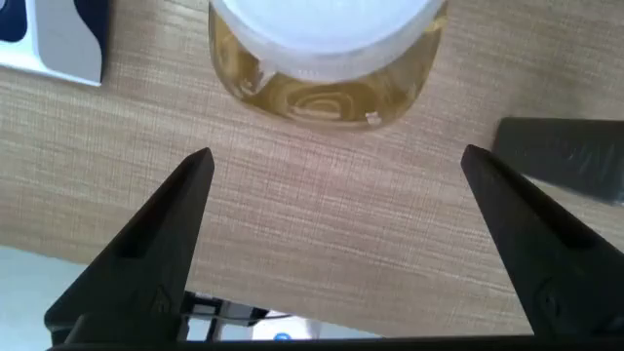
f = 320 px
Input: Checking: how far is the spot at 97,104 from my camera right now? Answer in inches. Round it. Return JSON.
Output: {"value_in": 9}
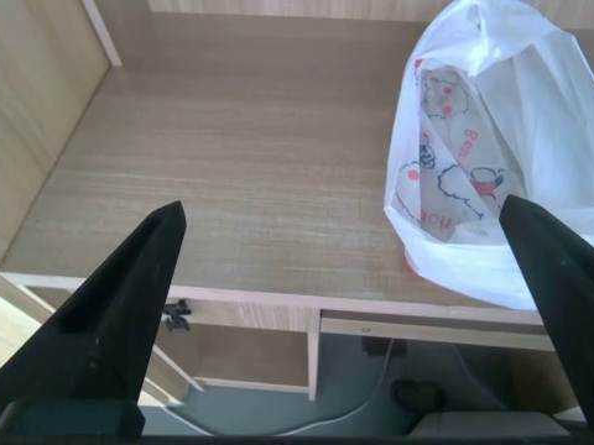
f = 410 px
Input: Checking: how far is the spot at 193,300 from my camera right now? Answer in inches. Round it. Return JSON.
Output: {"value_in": 16}
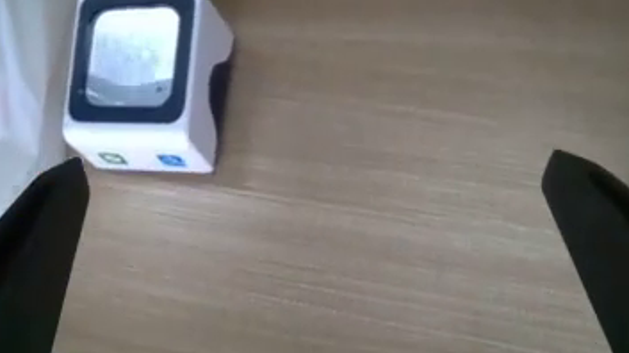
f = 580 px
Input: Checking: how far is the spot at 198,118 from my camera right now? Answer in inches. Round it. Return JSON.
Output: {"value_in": 15}
